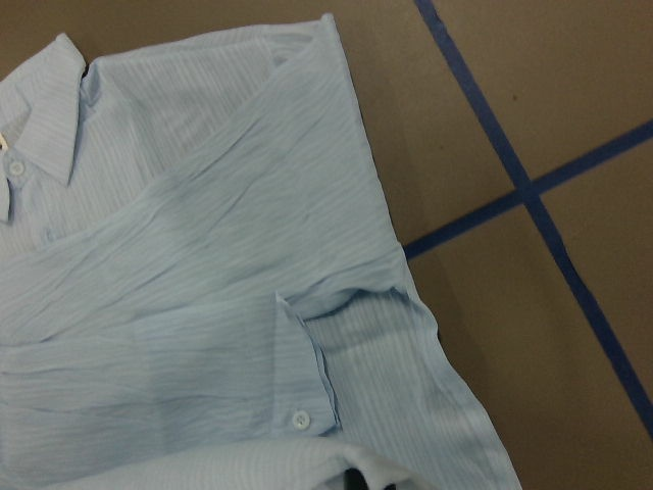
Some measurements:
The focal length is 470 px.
Q1. Estimate the depth separation of the spot at pixel <24, 256> relative to the spot at pixel <580, 378>. Round it. Say it as you would aloud.
A1. Twelve centimetres

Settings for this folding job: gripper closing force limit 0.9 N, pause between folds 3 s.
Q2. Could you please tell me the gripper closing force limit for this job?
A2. 0.9 N

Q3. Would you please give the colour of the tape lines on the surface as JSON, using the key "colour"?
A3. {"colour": "blue"}

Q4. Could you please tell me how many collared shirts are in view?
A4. There is one collared shirt in view.

Q5. Between the spot at pixel <29, 277> and the spot at pixel <411, 123>, which is further from where the shot was taken?
A5. The spot at pixel <29, 277>

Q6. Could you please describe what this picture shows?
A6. A button-up garment with a collar lies with a sleeve folded across it on a brown surface marked with crossing strips of tape.

